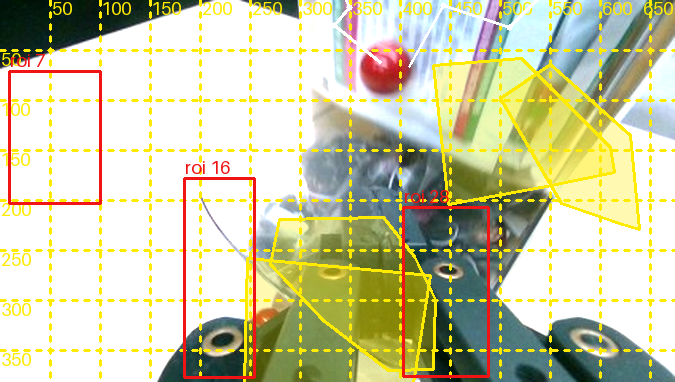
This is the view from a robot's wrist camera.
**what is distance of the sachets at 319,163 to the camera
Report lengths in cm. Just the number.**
19.2

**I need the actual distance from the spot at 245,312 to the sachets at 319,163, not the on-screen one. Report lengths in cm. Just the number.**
9.7

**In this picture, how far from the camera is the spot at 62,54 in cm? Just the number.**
43.4

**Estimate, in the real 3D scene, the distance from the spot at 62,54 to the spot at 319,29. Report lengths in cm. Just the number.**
46.0

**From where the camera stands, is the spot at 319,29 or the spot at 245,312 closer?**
spot at 319,29

